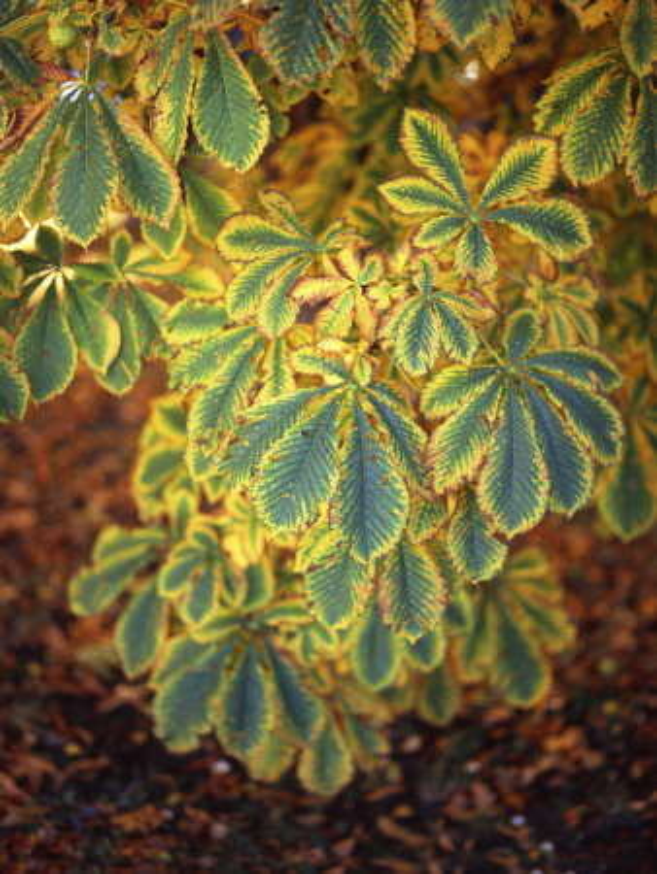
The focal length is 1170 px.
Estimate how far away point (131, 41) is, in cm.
123.4
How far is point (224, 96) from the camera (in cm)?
116.1
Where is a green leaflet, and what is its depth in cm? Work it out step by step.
Position in the image: (370, 492)
Edges: (354, 397), (376, 556)
Span in the image = √((376 - 354)² + (556 - 397)²) = 161 px
Physical span ≈ 15.5 cm
Depth = focal length · physical span / span in the image = 1170 · 15.5 / 161 = 112.6 cm
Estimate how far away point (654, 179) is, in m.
1.20
